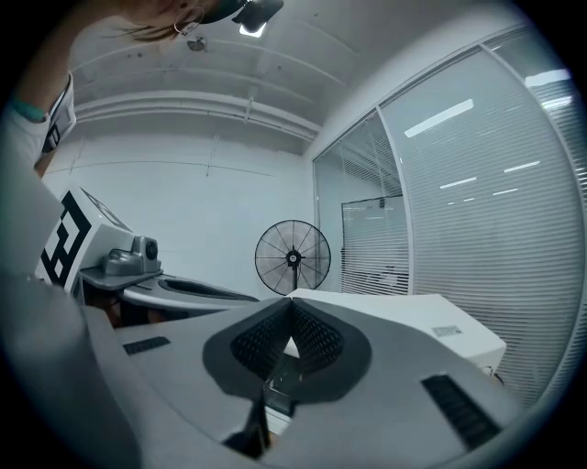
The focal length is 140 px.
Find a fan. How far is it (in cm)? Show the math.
Location: (292, 255)
Edge pixels: (256, 263), (329, 249)
Size in pixels = sqrt((329 - 256)^2 + (263 - 249)^2) = 74 px
Real size: about 75.1 cm
Distance from the camera = focal length * real size / size in pixels = 140 * 75.1 / 74 = 142.1 cm
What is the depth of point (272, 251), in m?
1.395
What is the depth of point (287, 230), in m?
1.450
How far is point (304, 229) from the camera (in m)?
1.461
